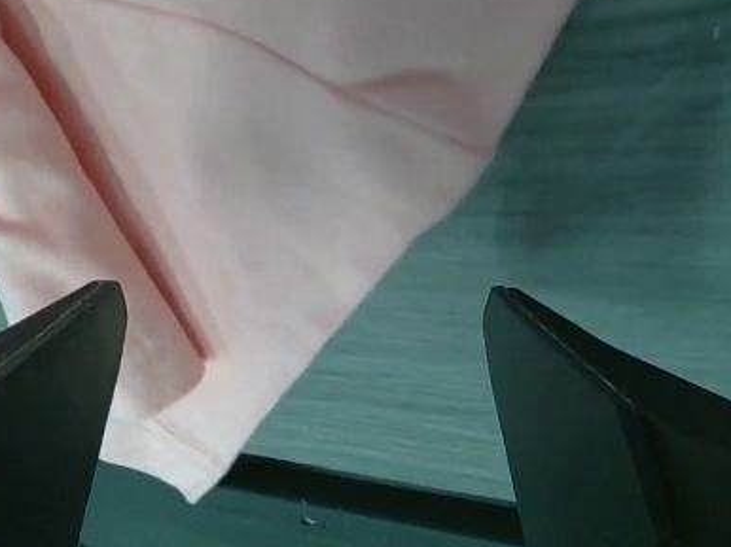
Are you pointing at the pink cloth at (199, 25) closely enough that the miss is under 0.021 metres?
nope
Along the direction of approach, how far does the pink cloth at (199, 25) lie ahead of the tips (m)? Roughly is fine. Leave out the unit.
0.05
